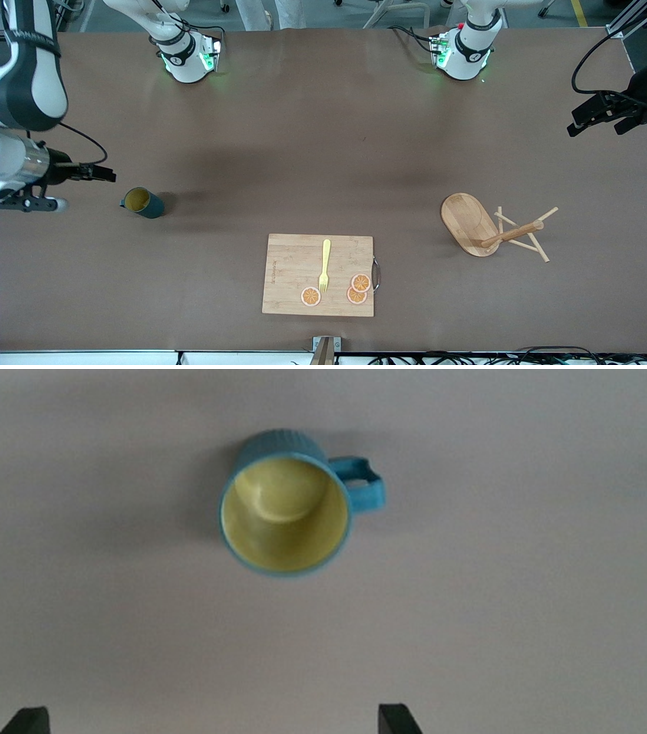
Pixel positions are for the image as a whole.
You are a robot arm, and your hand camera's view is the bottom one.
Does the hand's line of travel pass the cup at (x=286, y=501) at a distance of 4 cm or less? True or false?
False.
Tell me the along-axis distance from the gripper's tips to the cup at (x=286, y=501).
0.277 m ahead.
